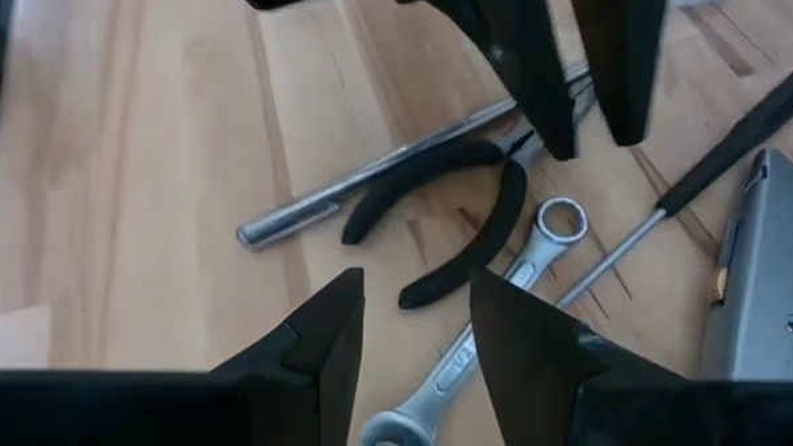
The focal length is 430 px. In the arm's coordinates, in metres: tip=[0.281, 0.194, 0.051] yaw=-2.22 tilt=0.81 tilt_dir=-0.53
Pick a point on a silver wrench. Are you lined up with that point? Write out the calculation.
Silver wrench: at (454, 368)
Spot straight below the gripper: (425, 325)
Gap right in the image: about 0.009 m
Gap up in the image: about -0.016 m
Image right, in the arm's axes = (cos(yaw), sin(yaw)) = (cos(-2.22), sin(-2.22)) = (-0.605, -0.797)
Image up, in the arm's axes = (-sin(yaw), cos(yaw)) = (0.797, -0.605)
Move = gap right * image right + gap up * image up = 0.009 * (-0.605, -0.797) + (-0.016) * (0.797, -0.605) = (-0.018, 0.003) m
New position = tip + move = (0.281, 0.194) + (-0.018, 0.003) = (0.263, 0.197) m
Length of the move = sqrt((-0.018)^2 + 0.003^2) = 0.018 m
Lined up (within 0.02 m)? 0.018 < 0.02, so yes
